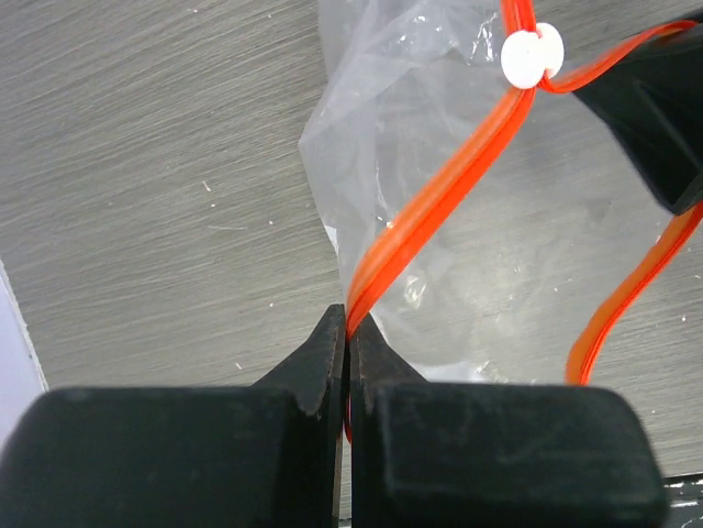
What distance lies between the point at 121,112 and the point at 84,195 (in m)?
0.087

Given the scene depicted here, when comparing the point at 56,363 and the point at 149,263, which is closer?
the point at 149,263

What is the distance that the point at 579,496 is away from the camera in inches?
1.16

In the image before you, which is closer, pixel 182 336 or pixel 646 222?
pixel 646 222

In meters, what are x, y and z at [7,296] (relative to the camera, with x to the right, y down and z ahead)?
(-0.358, 0.032, 0.442)

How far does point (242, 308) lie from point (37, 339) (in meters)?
0.234

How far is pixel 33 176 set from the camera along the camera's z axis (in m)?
0.412

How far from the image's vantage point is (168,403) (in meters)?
0.034

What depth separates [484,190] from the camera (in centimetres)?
33.8

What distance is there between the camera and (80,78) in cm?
38.6

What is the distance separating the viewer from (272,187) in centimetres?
36.9

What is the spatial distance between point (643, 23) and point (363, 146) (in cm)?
21.6

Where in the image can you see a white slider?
(532,55)

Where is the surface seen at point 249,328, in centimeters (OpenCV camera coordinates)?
(-9.3, 5.7, 39.4)

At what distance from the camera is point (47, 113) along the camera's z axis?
0.398 meters

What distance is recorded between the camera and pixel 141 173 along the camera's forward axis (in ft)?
1.278

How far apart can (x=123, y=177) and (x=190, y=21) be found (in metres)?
0.149

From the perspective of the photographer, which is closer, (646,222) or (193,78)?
(646,222)
